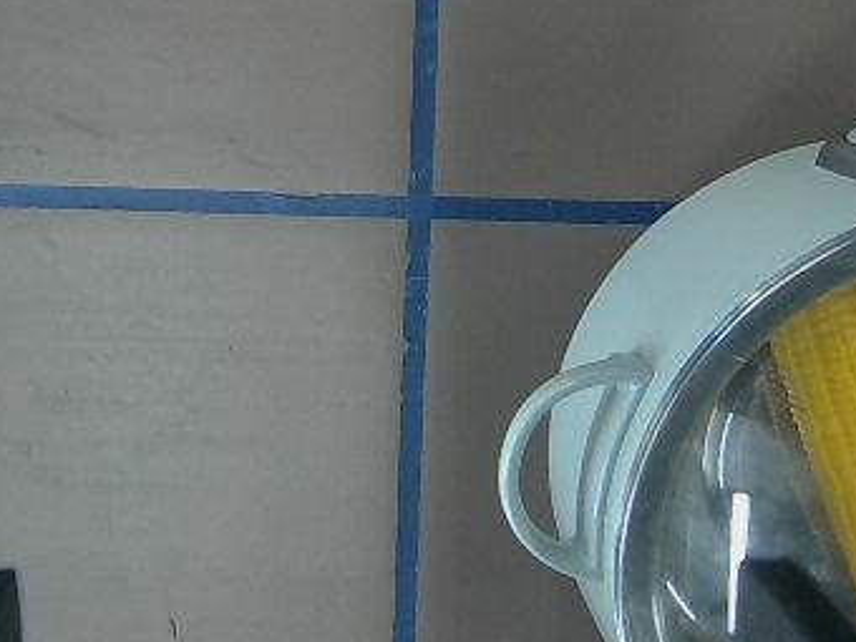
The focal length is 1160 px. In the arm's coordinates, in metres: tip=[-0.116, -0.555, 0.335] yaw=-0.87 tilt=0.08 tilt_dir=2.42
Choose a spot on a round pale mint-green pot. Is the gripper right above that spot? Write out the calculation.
Round pale mint-green pot: pixel (668, 300)
Going straight down, the gripper lands at: (371, 216)
Offset right in the picture ≈ 0.098 m
Offset up in the picture ≈ -0.014 m
Picture right, in the arm's axes = (cos(yaw), sin(yaw)) = (cos(-0.87), sin(-0.87)) = (0.645, -0.764)
Picture up, in the arm's axes = (-sin(yaw), cos(yaw)) = (0.764, 0.645)
Move = offset right × picture right + offset up × picture up = 0.098 × (0.645, -0.764) + (-0.014) × (0.764, 0.645) = (0.053, -0.084) m
New position = tip + move = (-0.116, -0.555) + (0.053, -0.084) = (-0.063, -0.639) m
Length of the move = √(0.053² + (-0.084)²) = 0.099 m
Lined up (within 0.02 m)? 0.099 ≥ 0.02, so no
